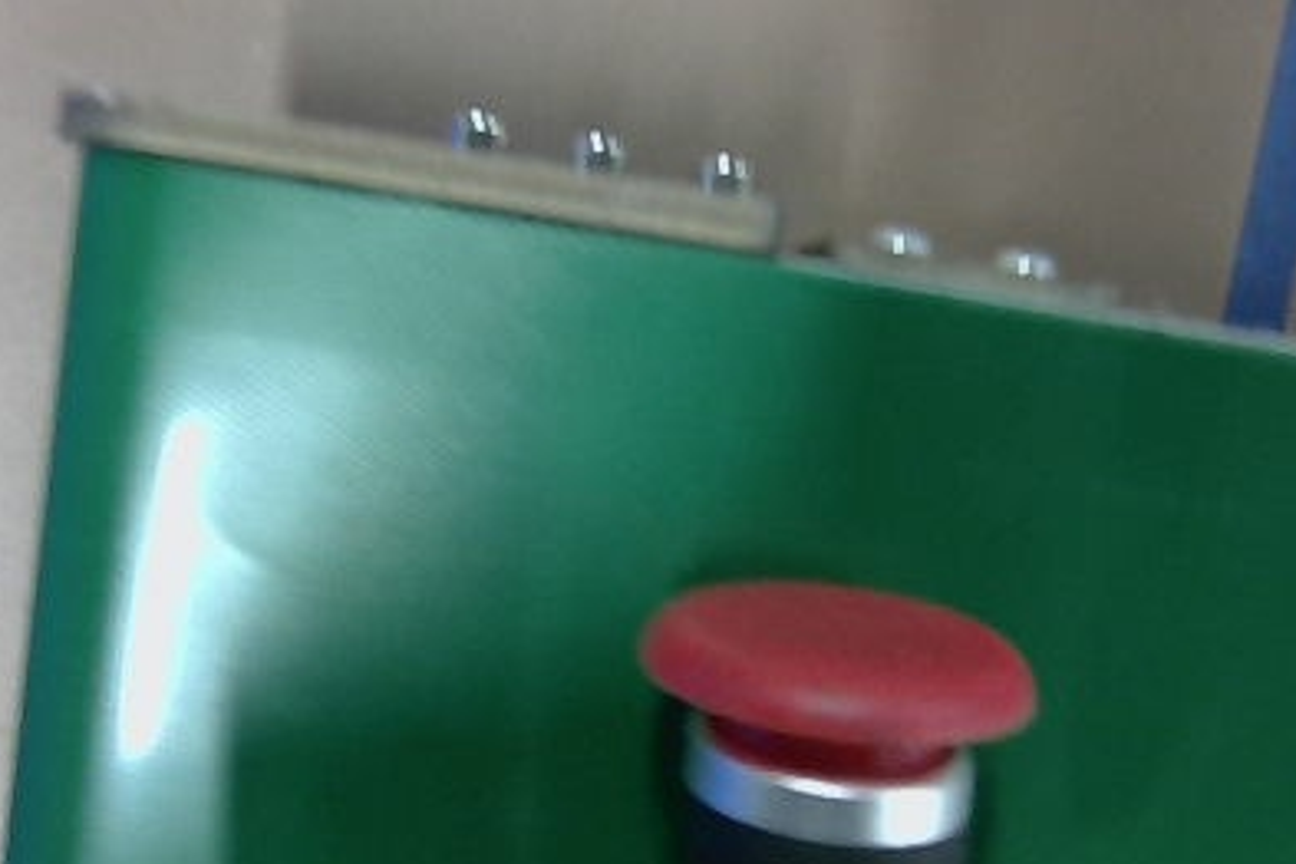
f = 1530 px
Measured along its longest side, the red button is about 4.4cm.
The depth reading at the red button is 16.3cm.
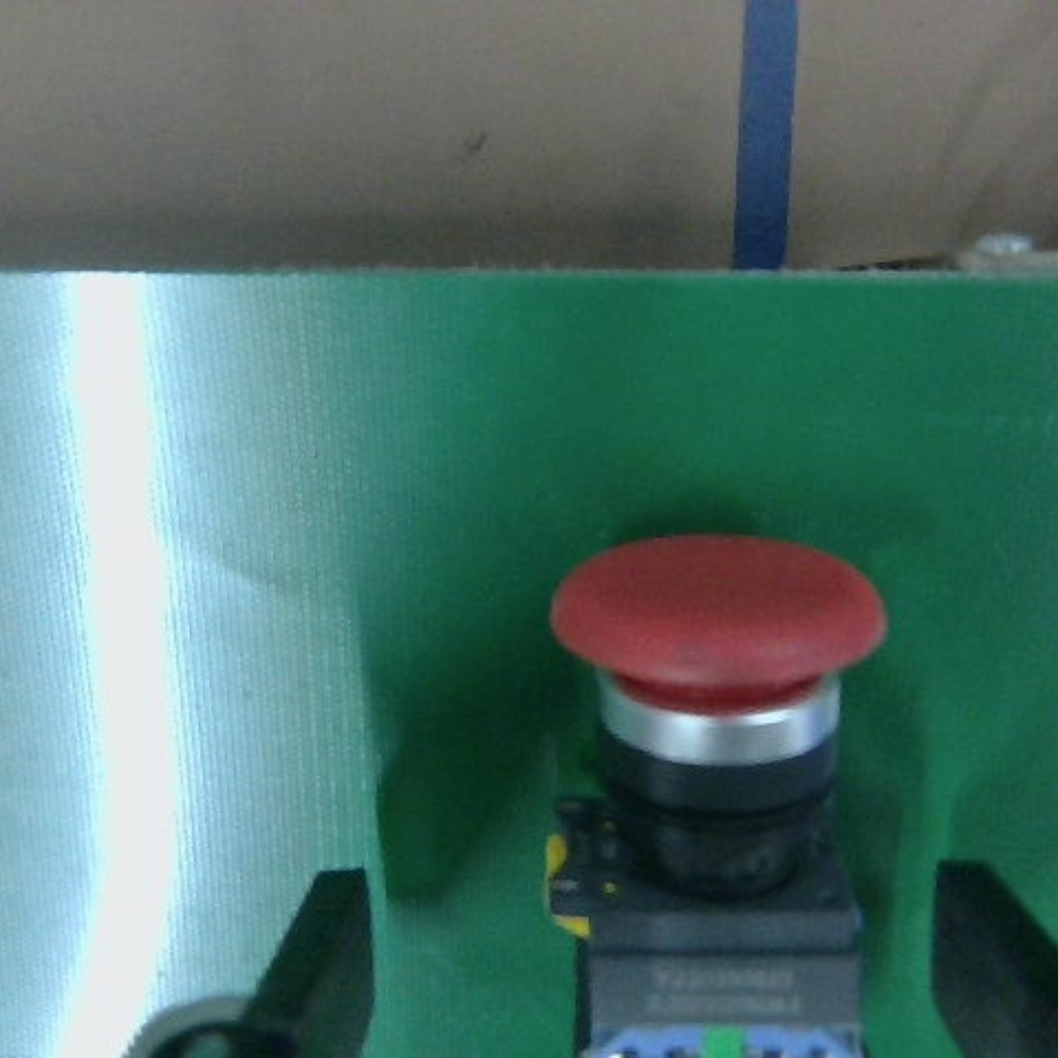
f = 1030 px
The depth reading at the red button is 12.4cm.
